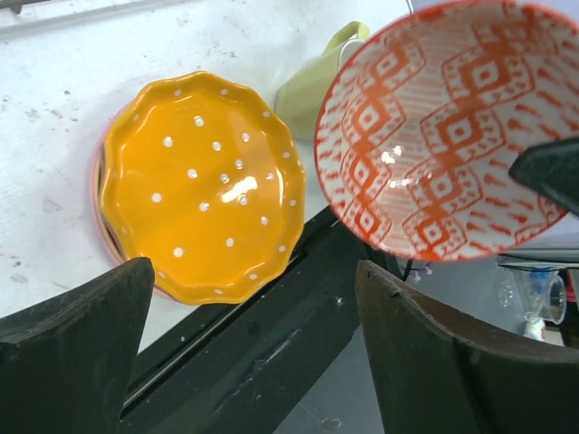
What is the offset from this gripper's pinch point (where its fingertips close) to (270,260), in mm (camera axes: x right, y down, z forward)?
(-4, 23, 223)

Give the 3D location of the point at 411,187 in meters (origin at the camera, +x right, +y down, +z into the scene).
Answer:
(0.066, -0.016, 0.217)

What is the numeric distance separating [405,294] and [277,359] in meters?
0.357

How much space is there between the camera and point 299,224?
1.270ft

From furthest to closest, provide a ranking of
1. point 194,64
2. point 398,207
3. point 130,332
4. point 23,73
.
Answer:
point 194,64, point 23,73, point 398,207, point 130,332

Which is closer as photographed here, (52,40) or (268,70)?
(52,40)

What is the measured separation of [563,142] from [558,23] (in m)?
0.042

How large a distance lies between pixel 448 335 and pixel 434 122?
0.152 metres

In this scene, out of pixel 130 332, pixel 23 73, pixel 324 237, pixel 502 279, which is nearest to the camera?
pixel 130 332

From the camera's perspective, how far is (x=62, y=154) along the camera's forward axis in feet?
1.003

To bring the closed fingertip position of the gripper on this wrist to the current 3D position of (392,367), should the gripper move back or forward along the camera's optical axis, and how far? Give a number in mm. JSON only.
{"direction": "back", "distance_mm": 42}

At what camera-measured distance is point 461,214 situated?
0.205 m

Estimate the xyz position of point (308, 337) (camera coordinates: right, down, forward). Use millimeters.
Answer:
(22, 143, 464)

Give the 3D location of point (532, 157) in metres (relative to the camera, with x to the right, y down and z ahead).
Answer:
(0.092, -0.022, 0.153)

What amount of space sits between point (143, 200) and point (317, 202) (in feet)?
0.801

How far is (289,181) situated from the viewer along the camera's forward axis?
392 millimetres

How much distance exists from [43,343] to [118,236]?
211 millimetres

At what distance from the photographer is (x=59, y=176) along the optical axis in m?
0.303

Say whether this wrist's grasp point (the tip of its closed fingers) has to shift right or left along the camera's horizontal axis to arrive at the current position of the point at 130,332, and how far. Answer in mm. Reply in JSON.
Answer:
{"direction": "left", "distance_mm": 38}

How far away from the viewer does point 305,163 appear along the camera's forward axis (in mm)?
480

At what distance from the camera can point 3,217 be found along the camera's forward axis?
10.89 inches

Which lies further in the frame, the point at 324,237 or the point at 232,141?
the point at 324,237

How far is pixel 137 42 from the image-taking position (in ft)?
1.159

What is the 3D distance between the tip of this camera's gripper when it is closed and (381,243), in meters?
0.078

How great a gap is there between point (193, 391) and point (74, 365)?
1.022ft

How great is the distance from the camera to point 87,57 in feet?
1.062

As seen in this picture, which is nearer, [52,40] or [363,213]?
[363,213]
